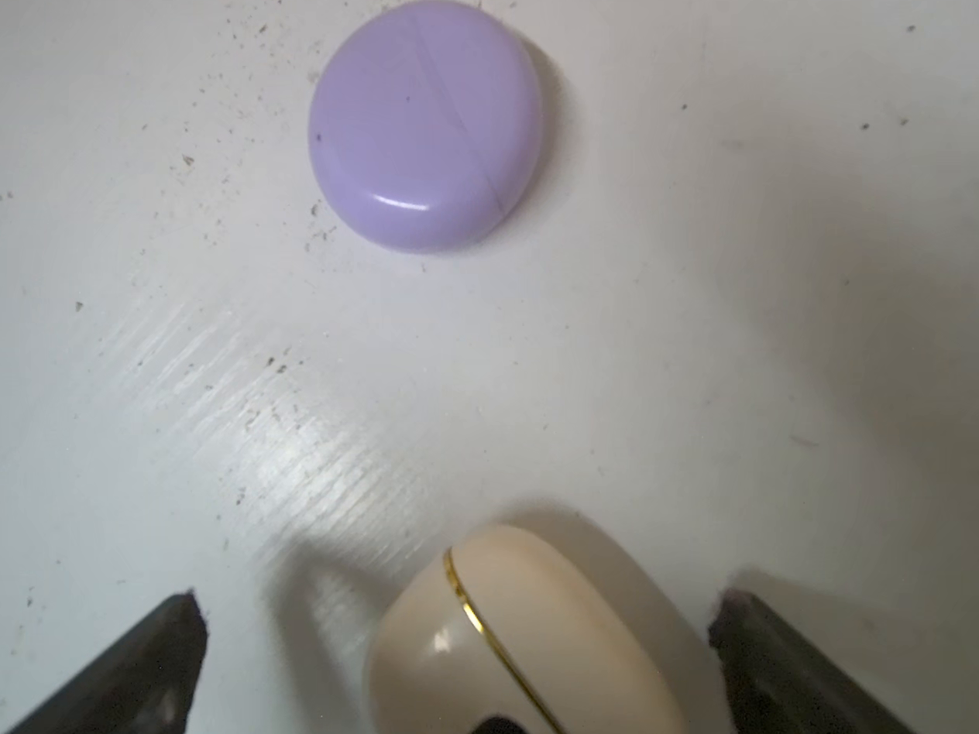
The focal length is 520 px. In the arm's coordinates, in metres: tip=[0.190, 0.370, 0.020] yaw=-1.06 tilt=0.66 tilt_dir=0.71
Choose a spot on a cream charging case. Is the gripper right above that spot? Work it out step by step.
Cream charging case: at (534, 673)
Going straight down, the gripper lands at: (453, 624)
Offset right in the image ≈ 0.015 m
Offset up in the image ≈ -0.004 m
Image right, in the arm's axes = (cos(yaw), sin(yaw)) = (cos(-1.06), sin(-1.06)) = (0.489, -0.872)
Image up, in the arm's axes = (-sin(yaw), cos(yaw)) = (0.872, 0.489)
Move = offset right * image right + offset up * image up = 0.015 * (0.489, -0.872) + (-0.004) * (0.872, 0.489) = (0.004, -0.015) m
New position = tip + move = (0.190, 0.370) + (0.004, -0.015) = (0.194, 0.355) m
Distance to move = sqrt(0.004^2 + (-0.015)^2) = 0.016 m
Lined up (within 0.02 m)? 0.016 < 0.02, so yes
